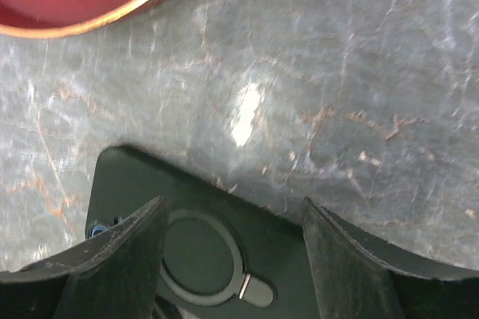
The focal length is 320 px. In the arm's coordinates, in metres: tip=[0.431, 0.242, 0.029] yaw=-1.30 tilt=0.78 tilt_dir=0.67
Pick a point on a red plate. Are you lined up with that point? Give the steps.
Red plate: pixel (28, 1)
Spot straight below the gripper: (244, 198)
Error right in the picture ~ -0.130 m
Error up in the picture ~ 0.107 m
Picture right, in the arm's axes = (cos(yaw), sin(yaw)) = (cos(-1.30), sin(-1.30)) = (0.267, -0.964)
Picture up, in the arm's axes = (-sin(yaw), cos(yaw)) = (0.964, 0.267)
Move = error right * picture right + error up * picture up = -0.130 * (0.267, -0.964) + 0.107 * (0.964, 0.267) = (0.068, 0.154) m
Target = tip + move = (0.431, 0.242) + (0.068, 0.154) = (0.499, 0.396) m
Length of the move = sqrt(0.068**2 + 0.154**2) = 0.168 m
Lined up (within 0.02 m)? 0.168 >= 0.02, so no
